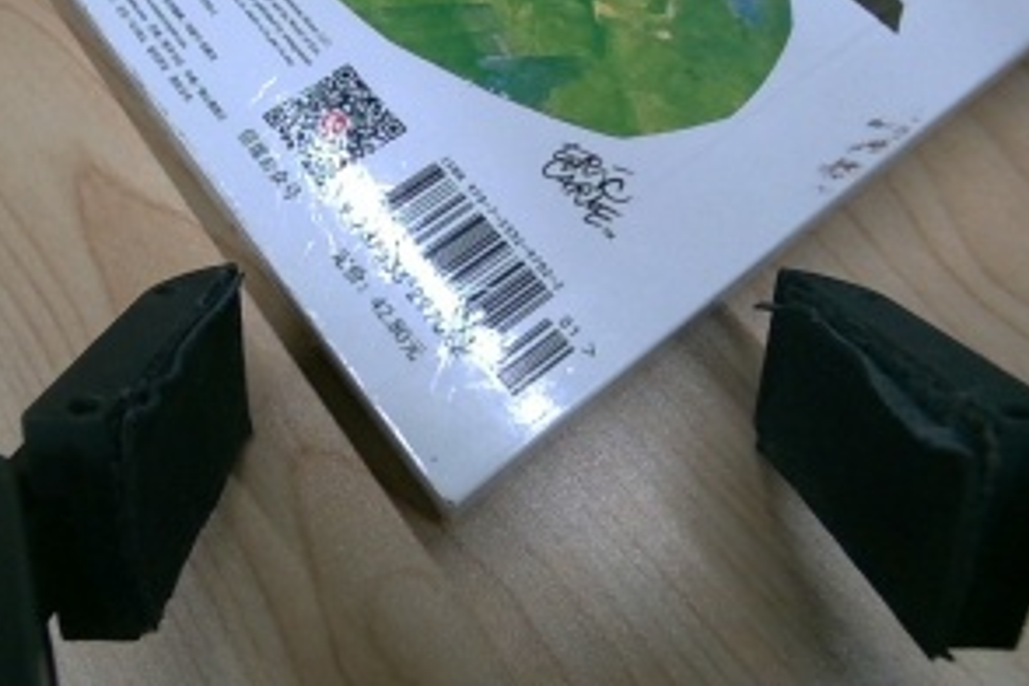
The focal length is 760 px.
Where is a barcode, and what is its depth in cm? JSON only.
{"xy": [491, 278], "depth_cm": 8.7}
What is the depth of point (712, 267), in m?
0.088
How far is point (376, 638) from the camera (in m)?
0.094
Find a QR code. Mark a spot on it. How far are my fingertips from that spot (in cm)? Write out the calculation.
Where the fingertips would meet: at (495, 310), depth ≈ 11.2 cm
QR code: at (337, 124), depth ≈ 9.5 cm
Ahead = object depth − fingertip depth = 9.5 − 11.2 = -1.7 cm
Right of the fingertips ≈ -2.1 cm
Down from the fingertips ≈ -2.4 cm
Distance = √(ahead² + right² + down²) = √((-1.7)² + (-2.1)² + (-2.4)²) = 3.6 cm
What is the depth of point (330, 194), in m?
0.091
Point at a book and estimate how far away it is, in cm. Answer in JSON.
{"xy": [523, 71], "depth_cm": 9.7}
